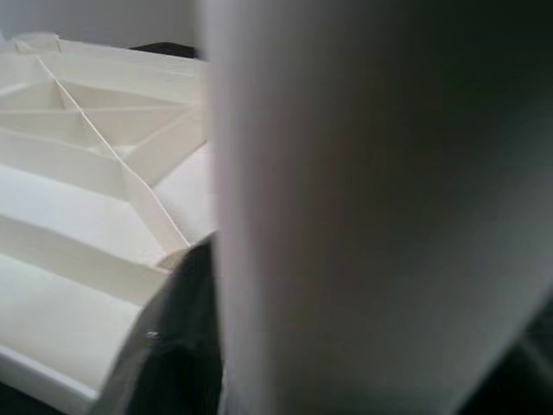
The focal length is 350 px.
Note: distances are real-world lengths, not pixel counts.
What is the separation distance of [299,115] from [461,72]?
0.02m

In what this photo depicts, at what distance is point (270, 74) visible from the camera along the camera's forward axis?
0.05 meters

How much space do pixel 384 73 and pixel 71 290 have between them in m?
0.15

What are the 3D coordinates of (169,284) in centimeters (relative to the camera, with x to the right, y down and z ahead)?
(-2.2, 1.6, 7.0)

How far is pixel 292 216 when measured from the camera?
0.184 ft

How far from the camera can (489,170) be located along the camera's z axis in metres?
0.05

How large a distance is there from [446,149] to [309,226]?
22 mm

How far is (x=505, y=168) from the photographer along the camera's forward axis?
0.161 feet

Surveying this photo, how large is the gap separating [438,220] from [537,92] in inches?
0.79

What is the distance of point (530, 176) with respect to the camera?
0.165ft

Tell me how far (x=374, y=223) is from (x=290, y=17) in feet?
0.10

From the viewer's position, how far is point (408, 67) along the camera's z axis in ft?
0.15

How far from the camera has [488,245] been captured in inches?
2.10

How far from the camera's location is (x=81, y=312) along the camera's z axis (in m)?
0.14

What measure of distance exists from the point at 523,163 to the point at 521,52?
15 mm

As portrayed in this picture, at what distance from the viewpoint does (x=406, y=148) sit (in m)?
0.05

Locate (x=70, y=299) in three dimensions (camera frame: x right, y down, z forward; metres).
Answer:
(-0.084, 0.039, 0.140)

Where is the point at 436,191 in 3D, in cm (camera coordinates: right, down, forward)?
(2.2, -0.2, 4.9)
